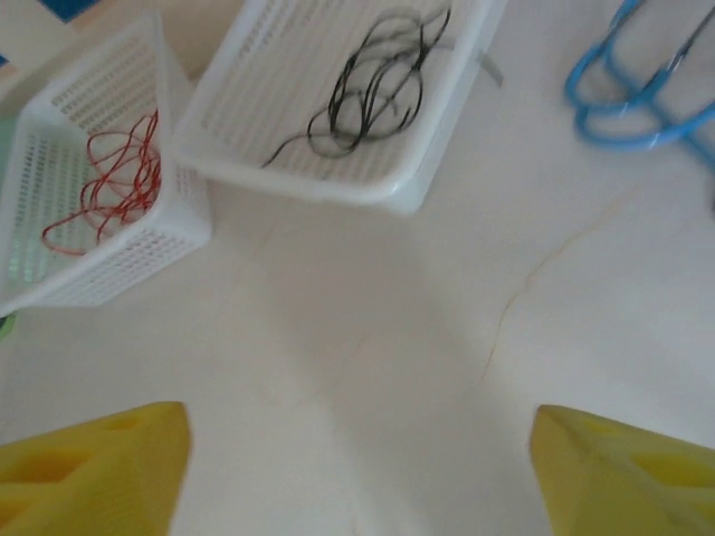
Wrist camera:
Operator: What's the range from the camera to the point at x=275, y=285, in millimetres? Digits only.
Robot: 433
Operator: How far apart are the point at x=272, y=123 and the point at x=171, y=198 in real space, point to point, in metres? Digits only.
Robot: 0.154
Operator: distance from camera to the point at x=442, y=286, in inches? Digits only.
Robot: 14.1
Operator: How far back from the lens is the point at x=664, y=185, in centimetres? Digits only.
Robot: 31.2
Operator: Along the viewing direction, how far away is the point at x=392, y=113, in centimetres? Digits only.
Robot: 44.0
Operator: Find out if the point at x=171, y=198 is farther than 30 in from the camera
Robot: no
